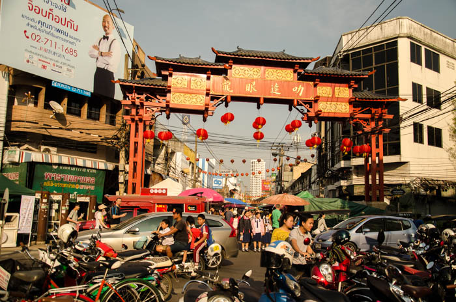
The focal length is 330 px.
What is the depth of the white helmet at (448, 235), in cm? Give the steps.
Endpoints: (448, 228), (448, 244)
Physical size ≈ 30.9 cm
Size in the image = 244 - 228 = 16 px
Distance = focal length × physical size / size in the image = 330 × 30.9 / 16 = 637.3 cm
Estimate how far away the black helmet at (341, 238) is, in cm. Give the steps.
Endpoints: (331, 237), (350, 237)
Physical size ≈ 32.2 cm
Size in the image = 350 - 331 = 19 px
Distance = focal length × physical size / size in the image = 330 × 32.2 / 19 = 559.3 cm
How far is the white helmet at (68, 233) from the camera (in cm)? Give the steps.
Endpoints: (57, 233), (77, 233)
Physical size ≈ 30.4 cm
Size in the image = 77 - 57 = 20 px
Distance = focal length × physical size / size in the image = 330 × 30.4 / 20 = 501.6 cm
